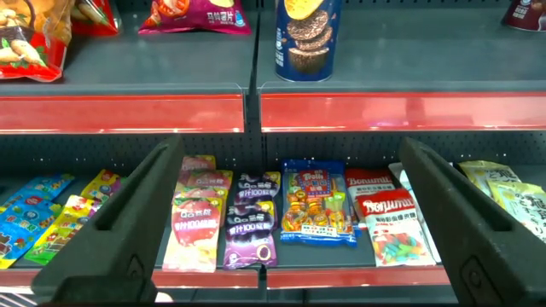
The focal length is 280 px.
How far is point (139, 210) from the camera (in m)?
0.08
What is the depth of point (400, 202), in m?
0.63
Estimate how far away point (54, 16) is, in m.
0.33
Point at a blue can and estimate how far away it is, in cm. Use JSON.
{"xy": [308, 18], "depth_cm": 25.0}
